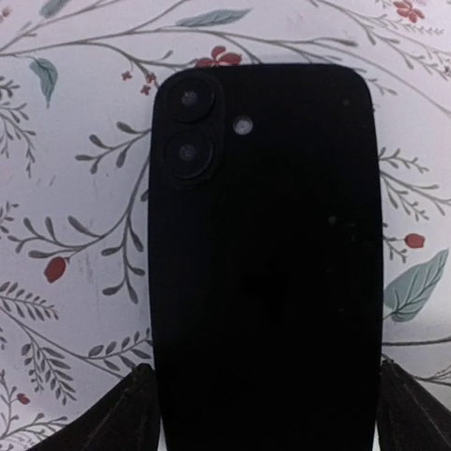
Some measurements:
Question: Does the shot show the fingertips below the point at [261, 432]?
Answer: No.

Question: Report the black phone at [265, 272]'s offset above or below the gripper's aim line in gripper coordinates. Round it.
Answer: The gripper should go 3 centimetres up.

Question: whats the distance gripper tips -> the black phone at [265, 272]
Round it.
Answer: Looks like 4 centimetres.

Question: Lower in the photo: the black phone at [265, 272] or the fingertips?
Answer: The fingertips are lower in the photo.

